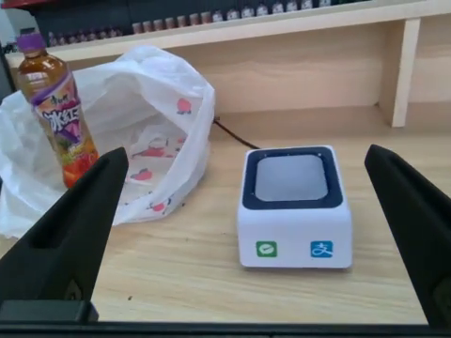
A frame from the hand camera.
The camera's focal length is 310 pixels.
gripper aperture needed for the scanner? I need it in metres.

0.091 metres

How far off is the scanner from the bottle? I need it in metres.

0.323 metres

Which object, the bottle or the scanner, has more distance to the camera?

the bottle

